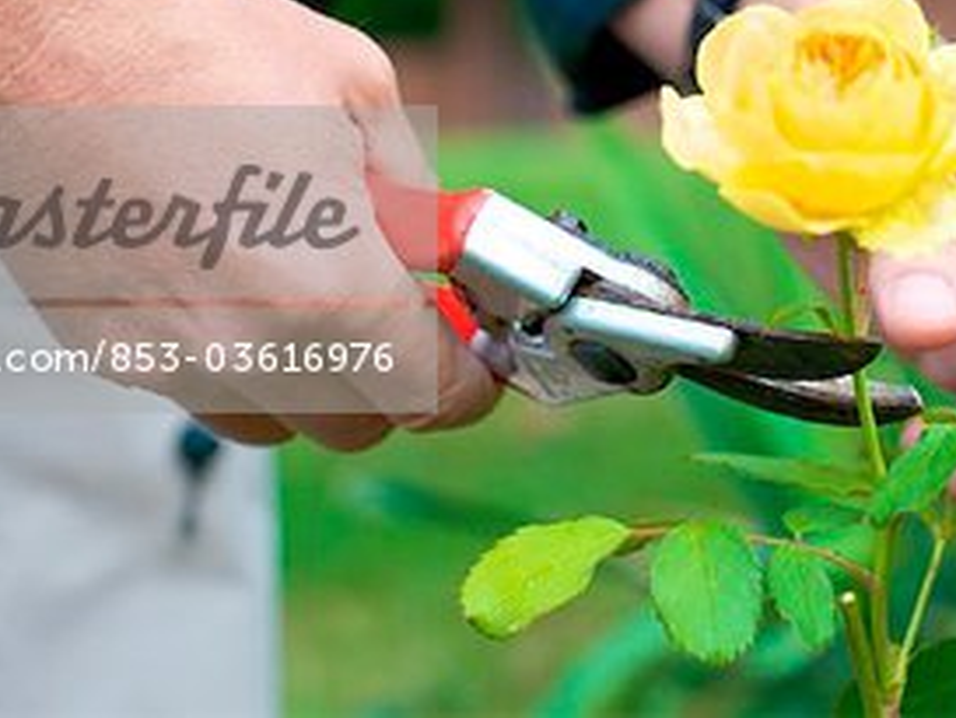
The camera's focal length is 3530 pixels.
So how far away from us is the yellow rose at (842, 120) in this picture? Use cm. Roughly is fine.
Maybe 73 centimeters.

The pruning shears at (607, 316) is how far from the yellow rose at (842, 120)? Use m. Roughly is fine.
Best guess: 0.11 meters.

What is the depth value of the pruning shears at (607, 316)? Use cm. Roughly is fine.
The pruning shears at (607, 316) sits about 82 centimeters away.

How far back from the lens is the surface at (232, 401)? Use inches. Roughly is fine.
Looks like 34 inches.

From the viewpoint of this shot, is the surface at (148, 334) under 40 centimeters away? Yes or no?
no

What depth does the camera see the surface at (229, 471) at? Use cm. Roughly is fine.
Roughly 132 centimeters from the viewpoint.

